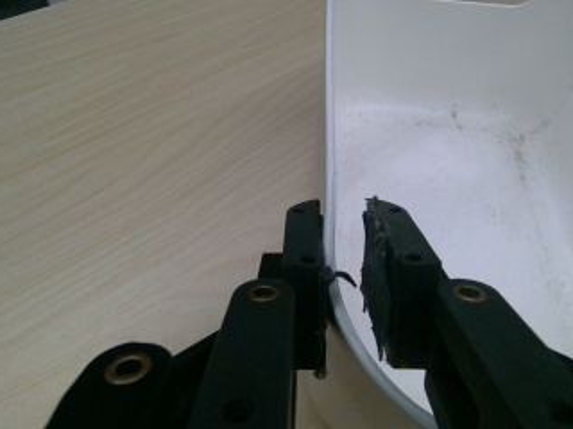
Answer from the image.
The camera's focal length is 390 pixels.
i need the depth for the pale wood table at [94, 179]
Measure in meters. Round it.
0.28
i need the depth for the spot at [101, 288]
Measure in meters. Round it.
0.23
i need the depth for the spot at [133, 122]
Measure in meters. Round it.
0.31
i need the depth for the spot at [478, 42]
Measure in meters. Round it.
0.26
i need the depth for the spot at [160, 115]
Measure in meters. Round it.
0.31
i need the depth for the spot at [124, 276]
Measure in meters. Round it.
0.23
